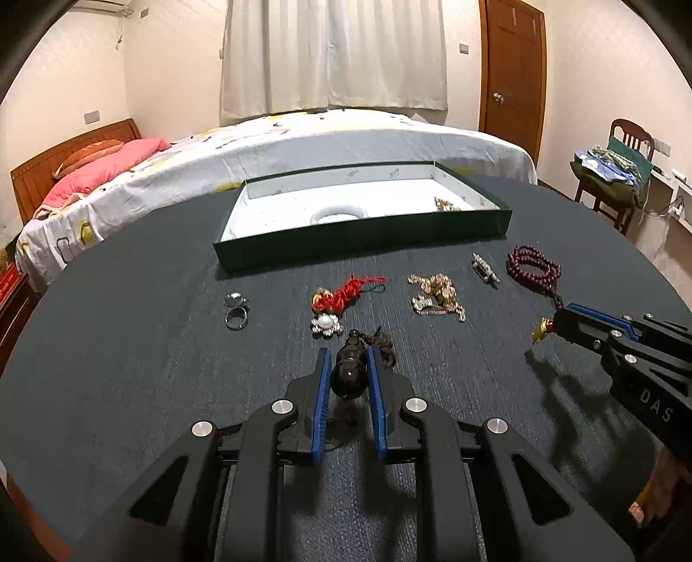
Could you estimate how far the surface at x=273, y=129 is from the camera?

I'd estimate 813 mm.

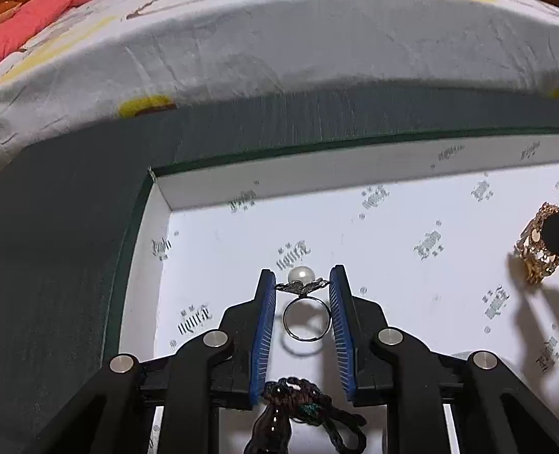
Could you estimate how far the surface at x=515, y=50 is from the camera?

I'd estimate 250 mm.

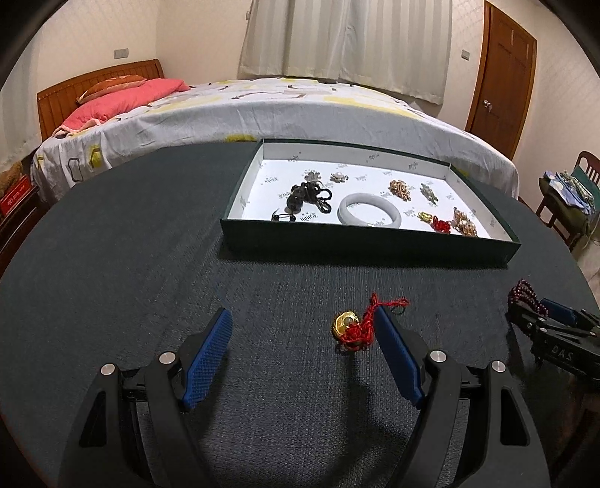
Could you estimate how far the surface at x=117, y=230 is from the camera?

I'd estimate 207 mm.

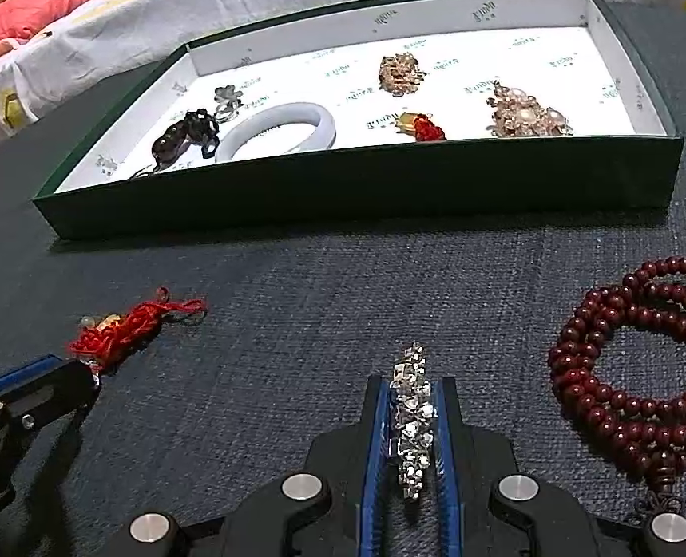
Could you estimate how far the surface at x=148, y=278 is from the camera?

I'd estimate 222 mm.

